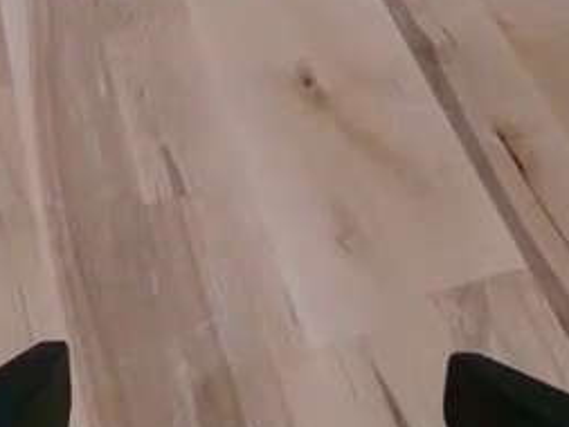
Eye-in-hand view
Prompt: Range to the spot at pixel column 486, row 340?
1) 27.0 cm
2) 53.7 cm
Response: 1

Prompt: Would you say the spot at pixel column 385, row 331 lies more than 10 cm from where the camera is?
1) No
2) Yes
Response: 2

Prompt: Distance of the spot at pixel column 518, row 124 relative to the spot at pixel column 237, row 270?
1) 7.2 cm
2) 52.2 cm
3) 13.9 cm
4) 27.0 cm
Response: 3

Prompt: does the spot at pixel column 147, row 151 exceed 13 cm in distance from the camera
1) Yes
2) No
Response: 1

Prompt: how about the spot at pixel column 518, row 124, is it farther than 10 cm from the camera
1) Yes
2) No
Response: 1

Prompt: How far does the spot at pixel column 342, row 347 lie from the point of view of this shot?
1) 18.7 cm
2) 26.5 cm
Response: 2

